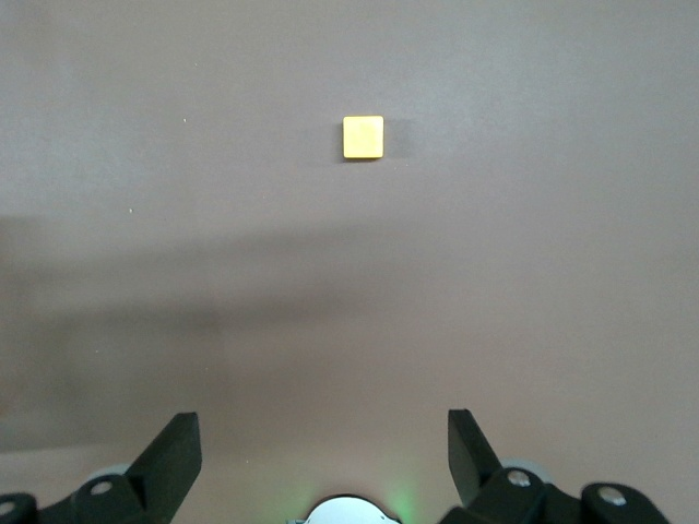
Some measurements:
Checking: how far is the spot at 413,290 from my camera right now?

About 0.622 meters from the camera.

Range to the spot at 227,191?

Somewhere near 0.599 meters.

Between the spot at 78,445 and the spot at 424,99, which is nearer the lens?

Pretty sure it's the spot at 424,99.

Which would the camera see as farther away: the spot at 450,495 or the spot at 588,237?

Farther: the spot at 450,495

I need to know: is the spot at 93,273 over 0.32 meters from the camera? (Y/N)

Y.

